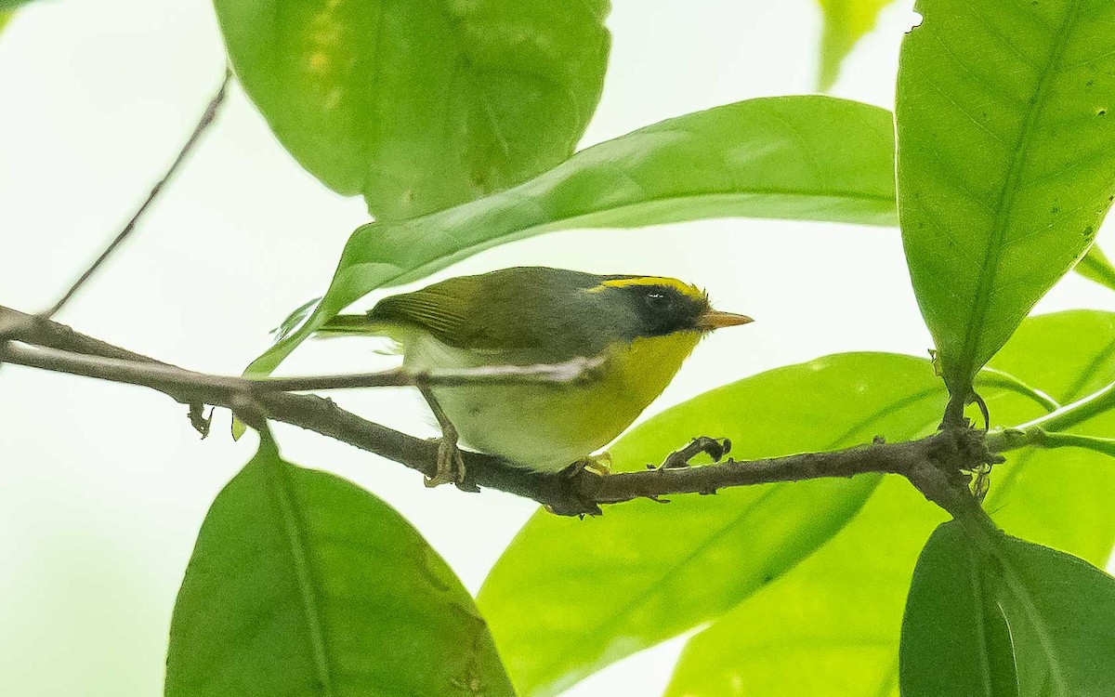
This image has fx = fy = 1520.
1. Quick one: depth of the green leaf at (649, 190)?
[a] 35.7 in
[b] 24.3 in
[c] 11.3 in
[d] 16.6 in
[c]
2. What depth would a depth sensor at the camera report for the small perching bird at (540, 336)?
[a] 15.2 in
[b] 26.1 in
[a]
3. What distance is pixel (964, 152) from the camera at?
[a] 6.9 in
[b] 10.6 in
[b]
4. Is pixel (605, 322) less than 8 in out from the lens?
[a] Yes
[b] No
[b]
5. From the camera, how far is pixel (442, 355)?
[a] 9.3 in
[b] 15.3 in
[b]
6. How much distance separates the camera from pixel (575, 410)?
[a] 3.9 in
[b] 2.1 in
[c] 14.3 in
[d] 7.5 in
[c]
7. The small perching bird at (540, 336) and the green leaf at (649, 190): distance?
[a] 15.5 in
[b] 4.1 in
[c] 8.0 in
[b]
